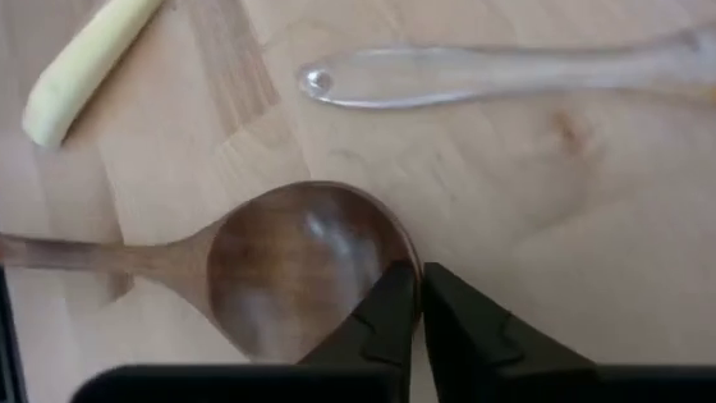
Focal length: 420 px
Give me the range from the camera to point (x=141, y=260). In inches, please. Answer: Looks like 6.3 inches.
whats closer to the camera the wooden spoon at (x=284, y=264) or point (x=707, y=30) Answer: Going with point (x=707, y=30).
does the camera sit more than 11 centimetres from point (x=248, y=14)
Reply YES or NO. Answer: YES.
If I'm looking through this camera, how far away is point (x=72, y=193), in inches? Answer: Roughly 8.0 inches.
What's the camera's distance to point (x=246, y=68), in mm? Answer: That's 156 millimetres.
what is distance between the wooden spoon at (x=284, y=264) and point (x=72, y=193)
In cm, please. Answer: Estimated: 13.9 centimetres.
